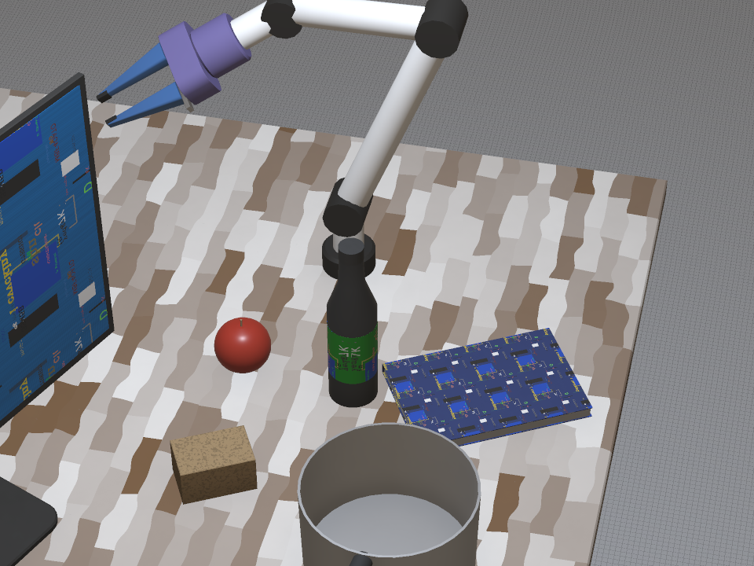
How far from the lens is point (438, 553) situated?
2216mm

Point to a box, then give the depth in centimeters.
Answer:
(214, 464), 239.0 centimeters

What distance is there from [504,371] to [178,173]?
1.947ft

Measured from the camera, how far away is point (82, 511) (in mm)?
2404

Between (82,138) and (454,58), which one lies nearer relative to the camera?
(82,138)

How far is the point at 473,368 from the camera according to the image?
255.8 cm

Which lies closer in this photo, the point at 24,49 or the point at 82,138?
the point at 82,138

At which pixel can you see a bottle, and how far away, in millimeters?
[352,331], 2446 millimeters

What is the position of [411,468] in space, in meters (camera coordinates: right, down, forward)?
(0.040, 0.211, 2.385)

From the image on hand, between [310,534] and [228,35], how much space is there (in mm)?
675

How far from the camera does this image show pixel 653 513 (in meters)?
3.387

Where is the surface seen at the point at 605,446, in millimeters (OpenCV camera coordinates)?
(272, 193, 2479)

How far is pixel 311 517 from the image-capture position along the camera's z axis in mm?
2357

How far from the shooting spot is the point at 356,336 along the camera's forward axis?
245.2 cm

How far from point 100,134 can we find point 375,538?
851 mm

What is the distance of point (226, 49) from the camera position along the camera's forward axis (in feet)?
8.479

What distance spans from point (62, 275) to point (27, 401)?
0.155 metres

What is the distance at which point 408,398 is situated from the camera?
99.20 inches

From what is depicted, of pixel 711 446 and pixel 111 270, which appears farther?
pixel 711 446
